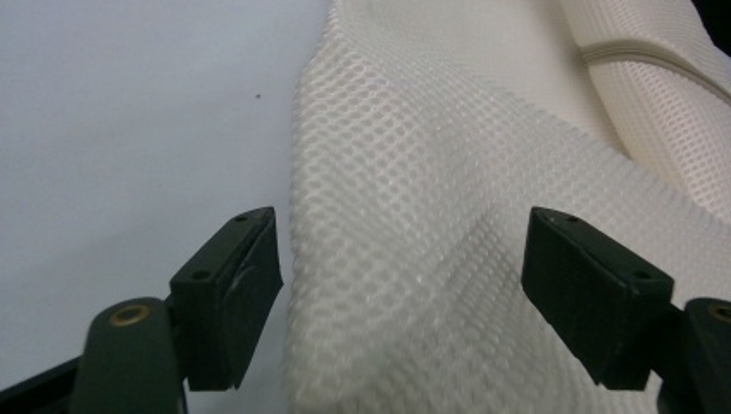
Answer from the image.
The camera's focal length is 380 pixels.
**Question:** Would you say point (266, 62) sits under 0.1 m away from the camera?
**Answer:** no

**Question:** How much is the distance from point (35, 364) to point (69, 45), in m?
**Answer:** 0.130 m

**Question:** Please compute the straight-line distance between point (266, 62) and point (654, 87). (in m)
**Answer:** 0.240 m

